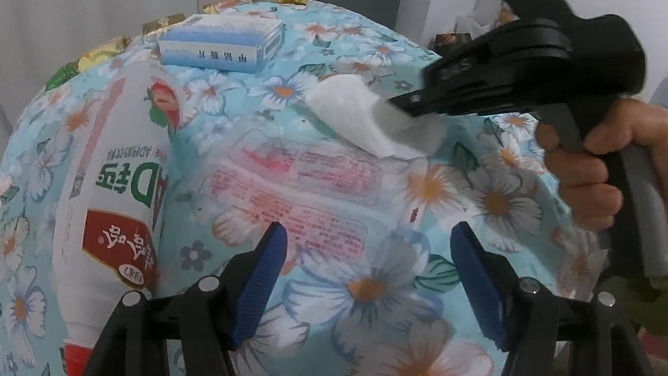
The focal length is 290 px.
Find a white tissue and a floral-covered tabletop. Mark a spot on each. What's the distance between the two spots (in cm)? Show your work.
White tissue: at (365, 118), depth ≈ 19.4 cm
Floral-covered tabletop: at (397, 370), depth ≈ 10.0 cm
Offset in the image plane ≈ 12.0 cm
Depth offset = 19.4 - 10.0 = 9.4 cm
Distance = √(offset in the image plane² + depth offset²) = √(12.0² + 9.4²) = 15.2 cm
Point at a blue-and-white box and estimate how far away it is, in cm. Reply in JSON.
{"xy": [221, 43], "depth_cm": 24.0}
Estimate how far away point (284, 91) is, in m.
0.242
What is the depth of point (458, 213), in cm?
17.0
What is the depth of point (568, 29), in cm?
9.2
